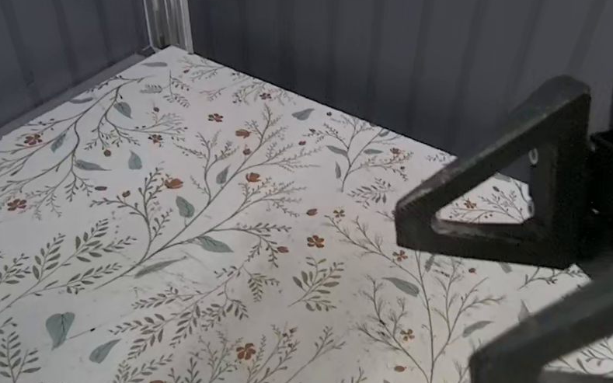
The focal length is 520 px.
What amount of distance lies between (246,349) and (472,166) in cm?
26.9

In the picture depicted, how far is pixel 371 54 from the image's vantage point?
0.665 meters

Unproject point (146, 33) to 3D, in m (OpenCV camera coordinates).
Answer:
(-0.198, -0.184, 0.773)

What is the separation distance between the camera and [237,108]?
0.650 metres

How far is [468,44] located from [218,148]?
29.4 cm

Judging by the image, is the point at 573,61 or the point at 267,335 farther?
the point at 573,61

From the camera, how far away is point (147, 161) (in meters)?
0.565

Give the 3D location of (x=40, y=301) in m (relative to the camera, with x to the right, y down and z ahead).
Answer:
(-0.195, 0.081, 0.425)

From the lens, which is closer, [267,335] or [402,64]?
[267,335]

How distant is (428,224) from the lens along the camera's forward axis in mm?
183

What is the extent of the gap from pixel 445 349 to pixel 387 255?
10.8 centimetres

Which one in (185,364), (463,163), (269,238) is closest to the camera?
(463,163)

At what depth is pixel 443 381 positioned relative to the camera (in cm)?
37.6

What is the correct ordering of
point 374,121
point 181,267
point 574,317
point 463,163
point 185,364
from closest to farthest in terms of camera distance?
point 574,317
point 463,163
point 185,364
point 181,267
point 374,121

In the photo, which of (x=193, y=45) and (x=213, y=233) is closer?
(x=213, y=233)

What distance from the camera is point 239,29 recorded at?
0.750 metres

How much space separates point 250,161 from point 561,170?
0.421 meters

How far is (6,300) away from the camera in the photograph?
16.78 inches

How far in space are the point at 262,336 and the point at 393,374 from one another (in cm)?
10.4

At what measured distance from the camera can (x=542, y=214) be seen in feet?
0.623

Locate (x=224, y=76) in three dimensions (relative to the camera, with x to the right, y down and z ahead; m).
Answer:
(-0.092, -0.125, 0.705)

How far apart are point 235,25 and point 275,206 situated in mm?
314

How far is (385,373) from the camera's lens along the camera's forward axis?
38.1 centimetres
